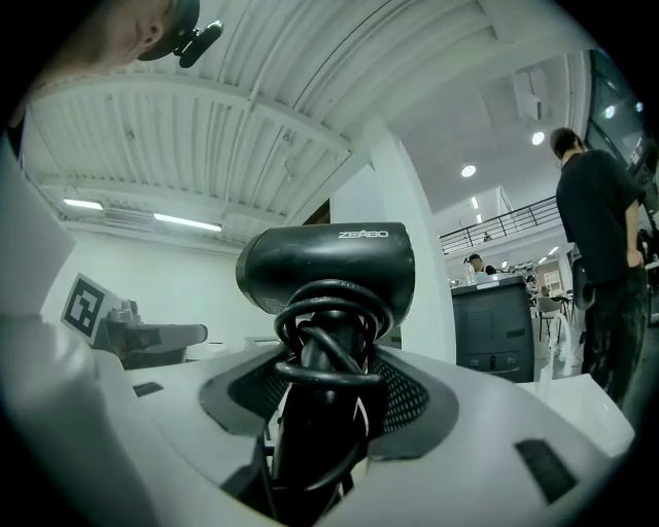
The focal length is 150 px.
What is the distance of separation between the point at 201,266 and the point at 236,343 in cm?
178.7

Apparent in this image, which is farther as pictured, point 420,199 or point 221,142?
point 221,142

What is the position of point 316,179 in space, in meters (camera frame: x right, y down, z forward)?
(-0.168, -1.072, 1.756)

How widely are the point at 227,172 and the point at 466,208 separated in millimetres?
7361

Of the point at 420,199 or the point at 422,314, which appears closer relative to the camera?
the point at 422,314

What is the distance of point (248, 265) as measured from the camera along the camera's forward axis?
0.102 m

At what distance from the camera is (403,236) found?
0.091 meters

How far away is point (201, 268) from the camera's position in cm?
273.2

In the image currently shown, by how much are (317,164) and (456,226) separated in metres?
6.116

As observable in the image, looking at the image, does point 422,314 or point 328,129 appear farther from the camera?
point 328,129

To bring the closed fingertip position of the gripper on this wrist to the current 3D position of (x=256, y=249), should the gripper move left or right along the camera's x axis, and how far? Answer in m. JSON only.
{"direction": "left", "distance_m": 0.045}

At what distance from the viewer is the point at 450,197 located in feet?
15.228

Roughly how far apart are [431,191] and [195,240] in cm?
712.7

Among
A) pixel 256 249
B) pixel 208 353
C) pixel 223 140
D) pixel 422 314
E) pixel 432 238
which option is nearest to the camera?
pixel 256 249

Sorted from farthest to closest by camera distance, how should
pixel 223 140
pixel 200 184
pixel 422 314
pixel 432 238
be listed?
1. pixel 200 184
2. pixel 223 140
3. pixel 432 238
4. pixel 422 314

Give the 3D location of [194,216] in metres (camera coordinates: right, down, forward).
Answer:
(-2.364, -0.878, 2.125)

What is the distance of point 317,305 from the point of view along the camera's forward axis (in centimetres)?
8.1

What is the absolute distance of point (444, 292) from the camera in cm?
62.9

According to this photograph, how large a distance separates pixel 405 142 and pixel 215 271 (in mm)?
5626

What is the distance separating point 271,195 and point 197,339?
2391 millimetres

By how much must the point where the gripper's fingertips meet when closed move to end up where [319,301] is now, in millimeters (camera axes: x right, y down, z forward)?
(1, -35, -26)

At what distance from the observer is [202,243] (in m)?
2.690

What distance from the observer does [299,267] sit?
0.310ft

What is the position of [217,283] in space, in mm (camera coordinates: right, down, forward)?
(-2400, 351, 2895)

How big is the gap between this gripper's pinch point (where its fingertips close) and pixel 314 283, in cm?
4.8

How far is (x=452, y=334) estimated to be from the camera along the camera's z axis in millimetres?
613

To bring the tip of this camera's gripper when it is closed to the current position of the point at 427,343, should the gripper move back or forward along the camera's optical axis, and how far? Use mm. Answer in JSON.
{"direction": "forward", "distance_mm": 477}
